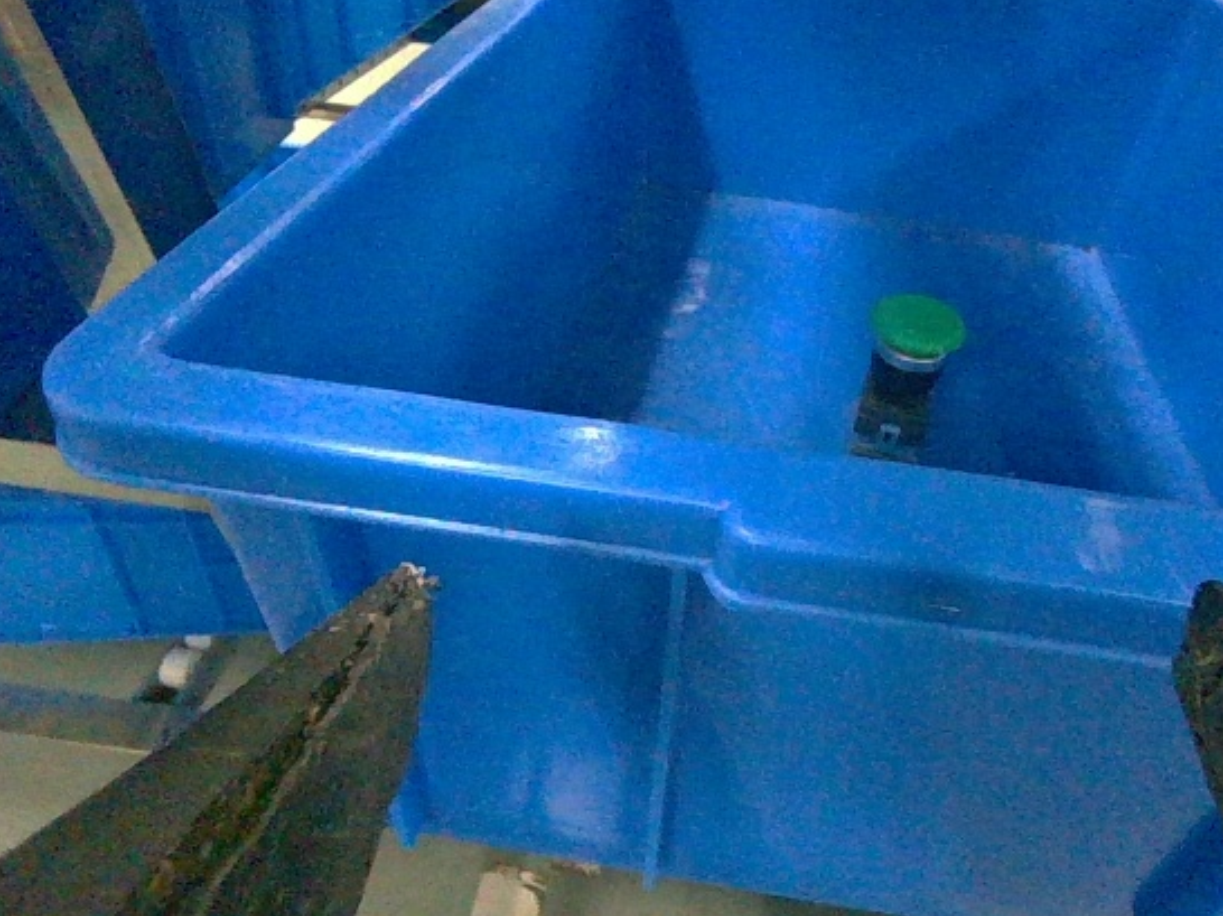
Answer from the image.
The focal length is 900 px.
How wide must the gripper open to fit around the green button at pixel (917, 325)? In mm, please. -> Around 37 millimeters across.
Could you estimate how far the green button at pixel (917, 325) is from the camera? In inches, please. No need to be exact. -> Its depth is about 14 inches.
